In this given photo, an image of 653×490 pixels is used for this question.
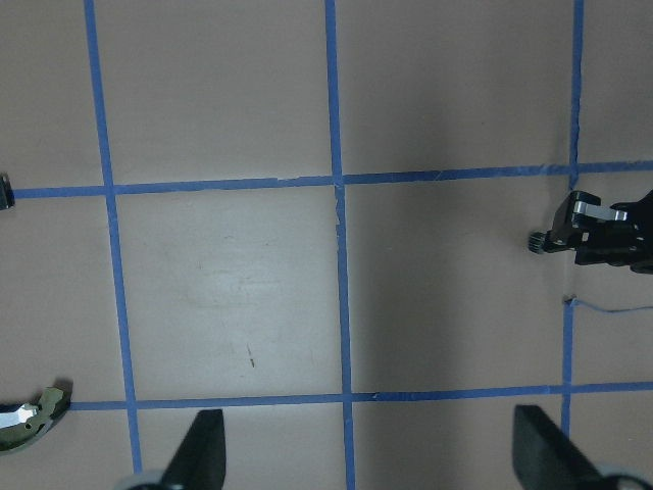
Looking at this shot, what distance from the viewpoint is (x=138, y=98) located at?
0.480 m

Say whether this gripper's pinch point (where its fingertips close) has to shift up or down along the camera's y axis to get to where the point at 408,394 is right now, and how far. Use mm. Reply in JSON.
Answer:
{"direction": "down", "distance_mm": 108}

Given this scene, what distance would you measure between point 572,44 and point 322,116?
25.9 centimetres

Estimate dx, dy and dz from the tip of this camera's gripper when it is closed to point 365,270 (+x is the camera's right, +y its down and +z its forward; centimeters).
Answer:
(2.5, -3.1, 34.3)

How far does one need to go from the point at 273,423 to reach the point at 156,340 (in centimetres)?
16.0

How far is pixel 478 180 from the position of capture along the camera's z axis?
48.8 centimetres

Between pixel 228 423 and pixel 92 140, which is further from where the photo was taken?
pixel 228 423

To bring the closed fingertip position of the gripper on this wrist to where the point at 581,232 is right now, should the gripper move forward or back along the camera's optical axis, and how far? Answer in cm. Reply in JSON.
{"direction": "forward", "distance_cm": 21.1}

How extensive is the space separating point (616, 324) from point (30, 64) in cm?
67.1

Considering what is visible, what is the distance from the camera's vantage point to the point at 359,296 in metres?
0.508

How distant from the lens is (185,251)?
0.503m

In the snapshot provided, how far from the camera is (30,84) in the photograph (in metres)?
0.479

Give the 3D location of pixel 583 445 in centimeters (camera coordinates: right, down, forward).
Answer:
(28.5, 22.8, 53.1)

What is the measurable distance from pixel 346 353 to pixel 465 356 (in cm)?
13.1

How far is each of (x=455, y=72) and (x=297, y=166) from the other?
0.185 meters

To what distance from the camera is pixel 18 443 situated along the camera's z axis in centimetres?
50.7

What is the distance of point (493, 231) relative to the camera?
1.628 feet

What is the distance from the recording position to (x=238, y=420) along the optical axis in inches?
20.90

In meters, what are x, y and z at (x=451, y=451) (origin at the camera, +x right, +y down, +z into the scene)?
(0.136, 0.235, 0.533)

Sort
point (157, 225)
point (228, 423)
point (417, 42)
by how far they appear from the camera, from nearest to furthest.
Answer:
point (417, 42) → point (157, 225) → point (228, 423)

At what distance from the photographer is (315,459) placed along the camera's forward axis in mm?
537

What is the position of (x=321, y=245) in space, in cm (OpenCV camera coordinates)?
(-1.0, 0.1, 50.1)

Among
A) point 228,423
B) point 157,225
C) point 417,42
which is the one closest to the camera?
point 417,42

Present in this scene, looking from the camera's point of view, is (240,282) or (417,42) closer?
(417,42)

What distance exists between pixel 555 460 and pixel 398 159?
395mm

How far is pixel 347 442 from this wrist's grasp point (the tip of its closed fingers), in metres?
0.408
